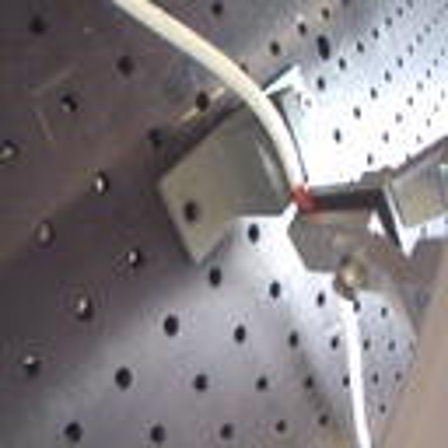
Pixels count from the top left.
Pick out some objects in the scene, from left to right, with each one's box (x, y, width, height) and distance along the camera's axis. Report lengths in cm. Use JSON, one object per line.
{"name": "white cable", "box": [112, 0, 192, 192], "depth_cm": 11.8}
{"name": "metal bracket", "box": [158, 66, 143, 196], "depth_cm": 14.3}

